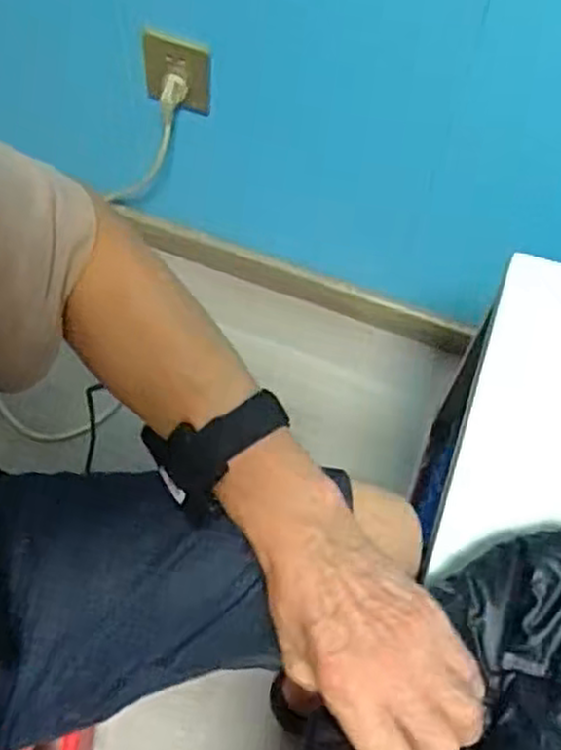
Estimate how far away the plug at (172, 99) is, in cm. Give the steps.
Edges: (180, 73), (163, 124)
Actual size ≈ 6.6 cm
Size in the image = √((180 - 163)² + (124 - 73)²) = 54 px
Focal length ≈ 740 px
Distance = focal length · actual size / size in the image = 740 · 6.6 / 54 = 90.4 cm
